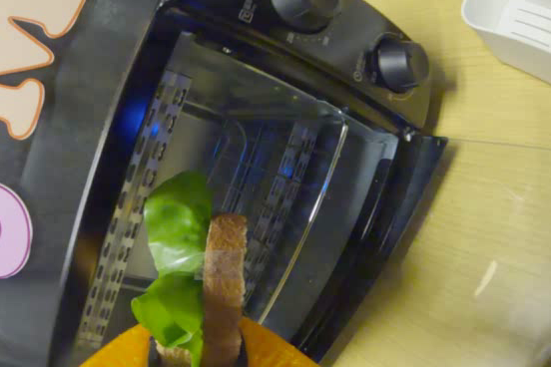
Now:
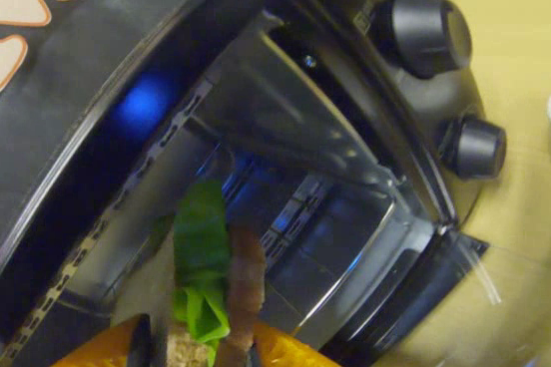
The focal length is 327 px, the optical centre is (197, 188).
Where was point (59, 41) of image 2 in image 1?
[68, 73]
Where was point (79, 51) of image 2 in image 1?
[89, 77]
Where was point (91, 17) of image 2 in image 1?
[88, 45]
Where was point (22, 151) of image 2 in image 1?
[70, 175]
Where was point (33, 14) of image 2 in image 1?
[37, 56]
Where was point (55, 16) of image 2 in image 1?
[56, 53]
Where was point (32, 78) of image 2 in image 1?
[56, 111]
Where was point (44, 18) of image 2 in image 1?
[48, 57]
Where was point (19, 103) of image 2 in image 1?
[52, 135]
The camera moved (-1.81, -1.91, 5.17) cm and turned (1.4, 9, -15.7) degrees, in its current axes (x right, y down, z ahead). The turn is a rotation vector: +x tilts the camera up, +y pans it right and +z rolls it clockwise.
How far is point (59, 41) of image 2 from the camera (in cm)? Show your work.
Same point in image 1: (68, 73)
Lens distortion: too large to triangulate
Depth by eye: about 43.8 cm
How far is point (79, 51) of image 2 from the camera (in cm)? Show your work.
Same point in image 1: (89, 77)
Lens distortion: too large to triangulate
Depth by eye: about 45.5 cm
